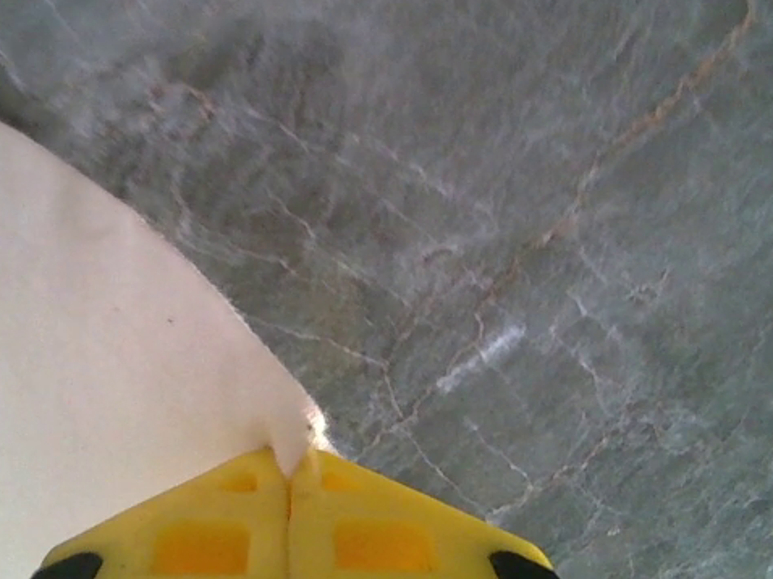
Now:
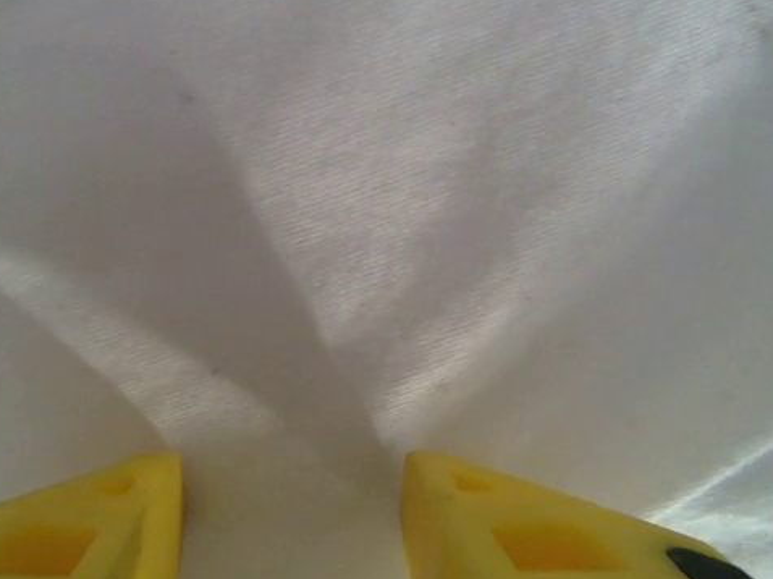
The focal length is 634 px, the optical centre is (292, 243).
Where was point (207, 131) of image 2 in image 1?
out of view
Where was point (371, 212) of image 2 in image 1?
out of view
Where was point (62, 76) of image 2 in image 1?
out of view
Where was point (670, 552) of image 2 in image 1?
on the gripper
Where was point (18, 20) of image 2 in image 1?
out of view
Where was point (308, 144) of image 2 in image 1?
out of view
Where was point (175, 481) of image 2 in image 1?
on the gripper
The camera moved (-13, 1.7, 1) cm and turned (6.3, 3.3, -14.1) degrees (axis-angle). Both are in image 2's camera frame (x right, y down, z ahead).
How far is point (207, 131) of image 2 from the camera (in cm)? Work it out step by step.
Same point in image 1: out of view, so can't triangulate
Estimated depth ≈ 9.3 cm
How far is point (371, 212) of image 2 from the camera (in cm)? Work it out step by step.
Same point in image 1: out of view, so can't triangulate
Estimated depth ≈ 9.6 cm
